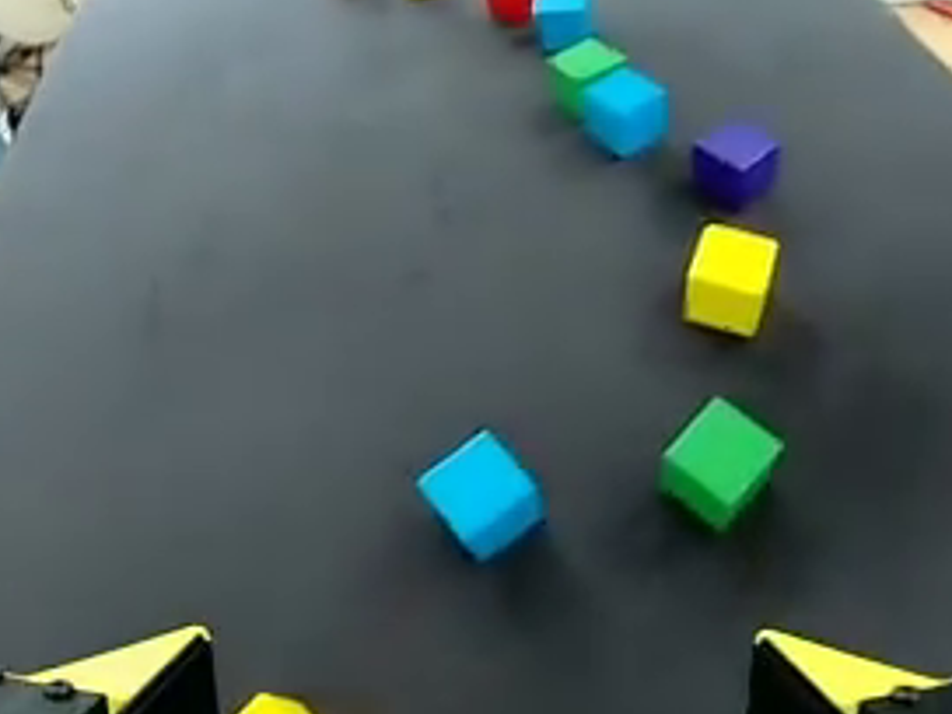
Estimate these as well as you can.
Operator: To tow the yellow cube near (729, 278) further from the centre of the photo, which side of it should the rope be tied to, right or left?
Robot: right
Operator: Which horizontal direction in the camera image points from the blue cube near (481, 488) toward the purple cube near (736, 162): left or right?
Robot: right
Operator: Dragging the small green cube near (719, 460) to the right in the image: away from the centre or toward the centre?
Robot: away from the centre
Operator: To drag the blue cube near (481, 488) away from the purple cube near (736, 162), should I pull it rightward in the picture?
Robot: no
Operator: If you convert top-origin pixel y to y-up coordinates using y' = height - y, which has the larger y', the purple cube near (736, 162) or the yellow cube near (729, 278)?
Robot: the purple cube
